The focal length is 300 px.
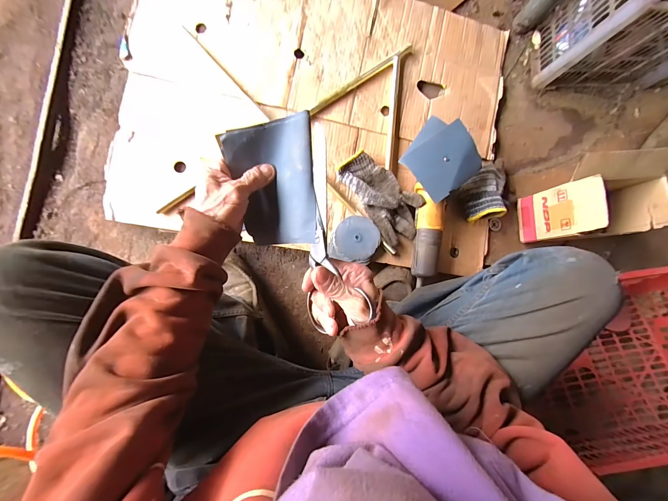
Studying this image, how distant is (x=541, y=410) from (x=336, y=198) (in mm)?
629

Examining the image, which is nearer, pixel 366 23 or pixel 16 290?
pixel 16 290

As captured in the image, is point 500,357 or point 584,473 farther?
point 500,357

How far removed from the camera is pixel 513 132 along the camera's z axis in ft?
2.316

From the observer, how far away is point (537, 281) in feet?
1.207

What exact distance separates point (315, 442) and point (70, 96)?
842 millimetres

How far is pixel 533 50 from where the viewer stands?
2.295ft

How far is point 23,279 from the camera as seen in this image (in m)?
0.272

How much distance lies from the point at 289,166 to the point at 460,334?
314 mm

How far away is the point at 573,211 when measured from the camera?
0.555m

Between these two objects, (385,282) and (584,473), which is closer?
(584,473)

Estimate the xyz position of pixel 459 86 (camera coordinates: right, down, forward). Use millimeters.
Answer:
(291, -381, 686)

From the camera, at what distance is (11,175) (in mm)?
646

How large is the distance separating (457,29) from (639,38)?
0.339 metres

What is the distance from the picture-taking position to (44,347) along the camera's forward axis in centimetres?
27.8

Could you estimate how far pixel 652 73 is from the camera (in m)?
0.676

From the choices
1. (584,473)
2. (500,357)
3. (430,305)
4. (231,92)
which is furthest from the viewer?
(231,92)

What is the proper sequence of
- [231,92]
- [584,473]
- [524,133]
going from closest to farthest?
[584,473]
[231,92]
[524,133]

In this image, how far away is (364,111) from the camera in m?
0.667

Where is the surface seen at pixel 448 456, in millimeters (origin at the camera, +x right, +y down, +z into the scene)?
(73, 131, 189)

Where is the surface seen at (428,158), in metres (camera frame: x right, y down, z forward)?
(0.190, -0.185, 0.591)

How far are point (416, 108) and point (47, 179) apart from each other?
2.684 ft

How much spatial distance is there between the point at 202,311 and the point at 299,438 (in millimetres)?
165
